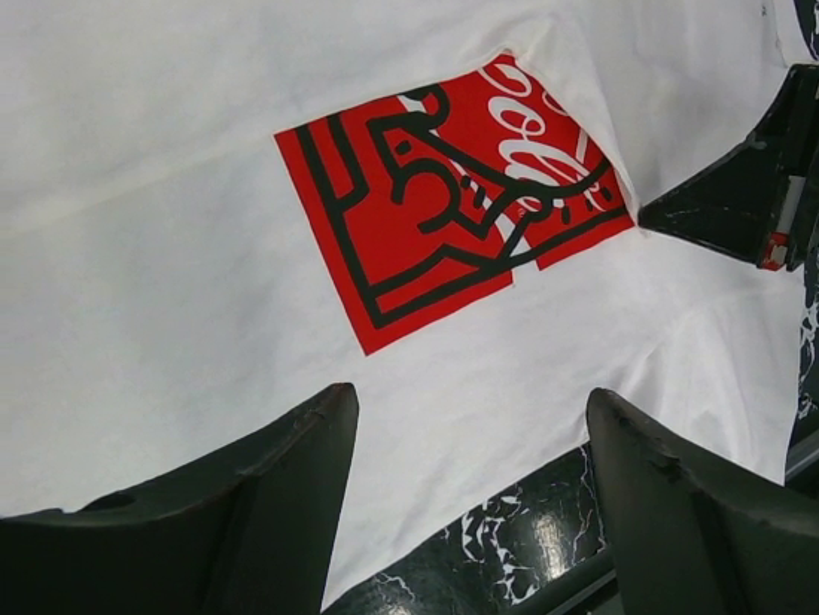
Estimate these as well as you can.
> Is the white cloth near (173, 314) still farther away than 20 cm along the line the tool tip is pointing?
no
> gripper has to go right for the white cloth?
no
